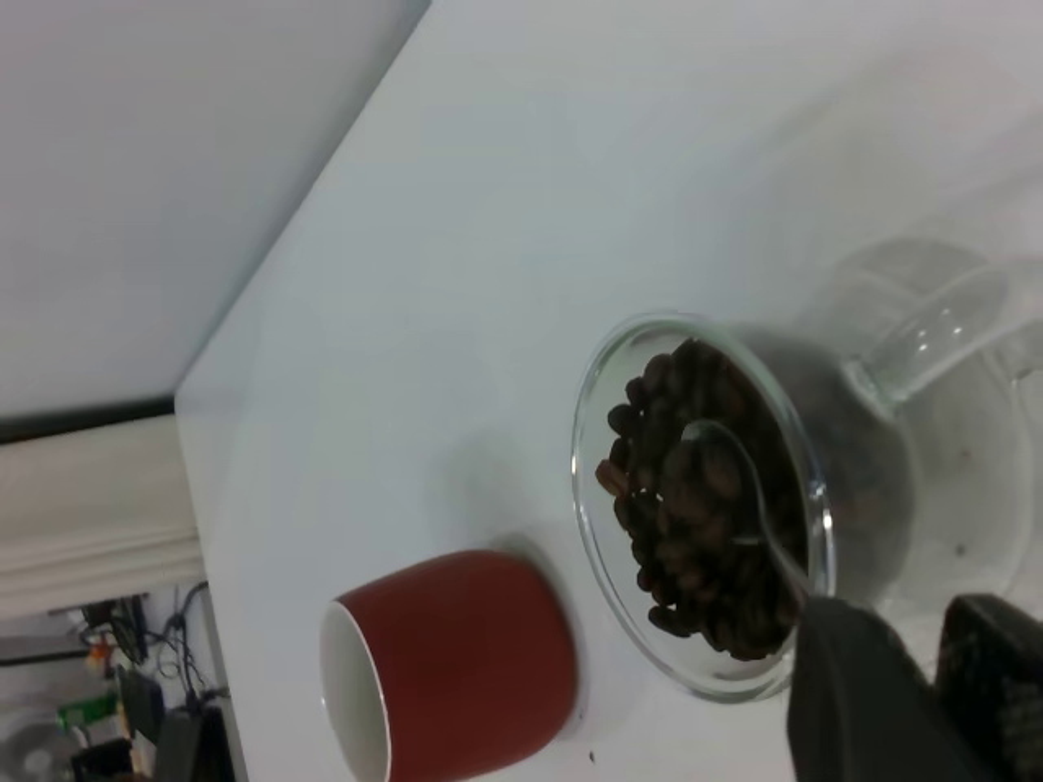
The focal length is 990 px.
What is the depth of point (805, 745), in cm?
12.0
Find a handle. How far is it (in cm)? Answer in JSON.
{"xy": [994, 300], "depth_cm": 23.6}
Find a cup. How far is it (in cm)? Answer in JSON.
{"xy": [447, 658], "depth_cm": 38.1}
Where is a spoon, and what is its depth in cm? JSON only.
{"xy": [755, 530], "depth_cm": 22.2}
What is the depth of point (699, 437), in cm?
23.1
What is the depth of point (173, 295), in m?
0.714
